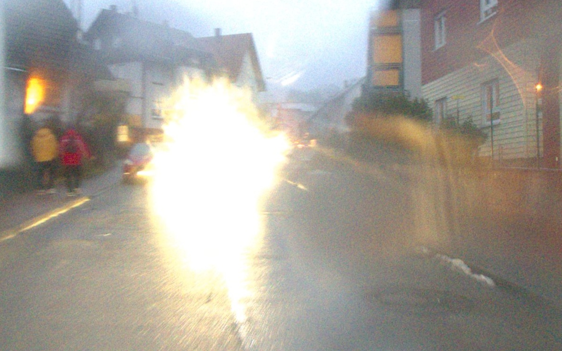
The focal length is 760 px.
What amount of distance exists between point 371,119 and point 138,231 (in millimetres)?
14876

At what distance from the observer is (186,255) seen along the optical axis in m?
10.5

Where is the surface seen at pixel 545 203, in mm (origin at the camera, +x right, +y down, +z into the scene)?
(4398, 449, 12887)

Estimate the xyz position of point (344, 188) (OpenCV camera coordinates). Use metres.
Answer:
(1.97, 0.39, 23.96)

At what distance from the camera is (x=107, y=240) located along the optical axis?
37.4 ft

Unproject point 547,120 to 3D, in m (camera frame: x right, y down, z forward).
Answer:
(5.73, -1.13, 16.58)

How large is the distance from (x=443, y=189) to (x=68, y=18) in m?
23.3

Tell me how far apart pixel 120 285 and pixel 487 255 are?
4981mm

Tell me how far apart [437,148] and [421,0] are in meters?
9.89

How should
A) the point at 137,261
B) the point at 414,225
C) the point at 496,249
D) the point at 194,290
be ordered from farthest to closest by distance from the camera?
the point at 414,225 → the point at 496,249 → the point at 137,261 → the point at 194,290

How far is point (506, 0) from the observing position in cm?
1890

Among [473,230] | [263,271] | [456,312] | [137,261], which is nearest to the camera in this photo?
[456,312]

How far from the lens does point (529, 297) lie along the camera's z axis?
820 centimetres

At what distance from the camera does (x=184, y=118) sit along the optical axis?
64.2 meters

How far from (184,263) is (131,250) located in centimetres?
142

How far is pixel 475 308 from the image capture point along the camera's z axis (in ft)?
24.4

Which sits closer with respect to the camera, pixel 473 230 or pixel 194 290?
pixel 194 290

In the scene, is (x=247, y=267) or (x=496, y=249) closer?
(x=247, y=267)

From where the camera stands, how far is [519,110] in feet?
61.6

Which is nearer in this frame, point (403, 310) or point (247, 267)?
point (403, 310)

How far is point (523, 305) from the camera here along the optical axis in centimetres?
772

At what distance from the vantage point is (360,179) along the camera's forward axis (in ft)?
92.5

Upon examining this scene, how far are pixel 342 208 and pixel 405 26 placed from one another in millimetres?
20509
